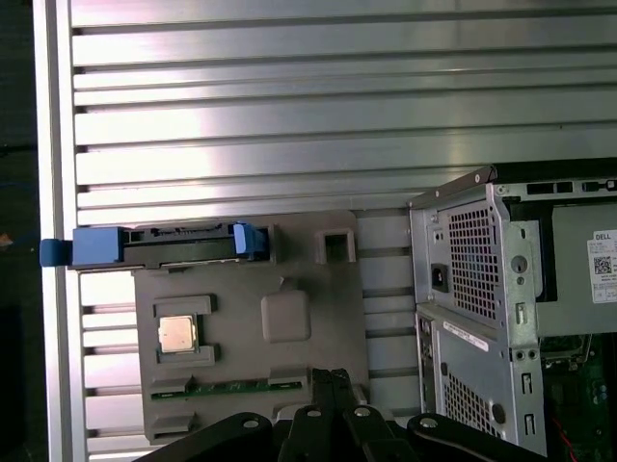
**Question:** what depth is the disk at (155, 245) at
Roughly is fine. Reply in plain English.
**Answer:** Looks like 219 mm.

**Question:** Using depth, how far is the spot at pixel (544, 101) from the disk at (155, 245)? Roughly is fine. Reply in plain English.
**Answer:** 396 mm or so.

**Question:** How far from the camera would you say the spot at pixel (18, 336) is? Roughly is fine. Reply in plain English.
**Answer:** Around 1151 mm.

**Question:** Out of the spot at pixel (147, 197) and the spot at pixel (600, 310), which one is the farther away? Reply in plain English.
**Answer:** The spot at pixel (147, 197) is deeper.

